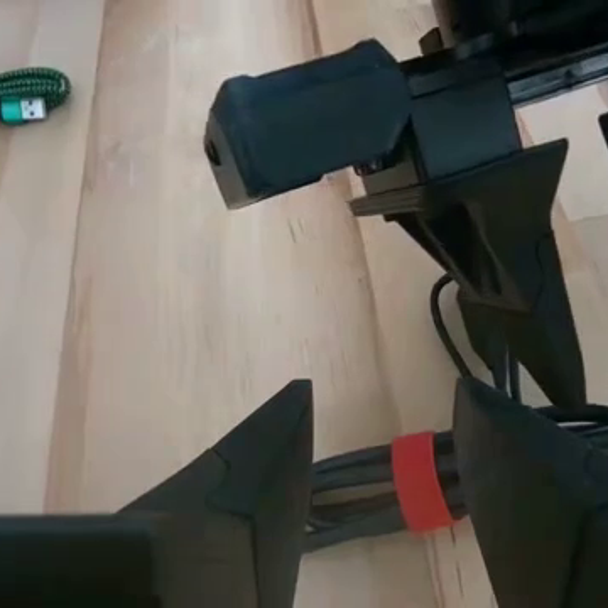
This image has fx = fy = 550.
How long is the red strap in reality?
(1) 6.6 cm
(2) 4.3 cm
(3) 2.8 cm
(4) 10.2 cm
(3) 2.8 cm
Can the hand, opened 3 cm, get around the red strap?
(1) Yes
(2) No
(1) Yes
what is distance of the red strap to the camera
(1) 7.7 cm
(2) 1.7 cm
(3) 16.3 cm
(4) 3.6 cm
(3) 16.3 cm
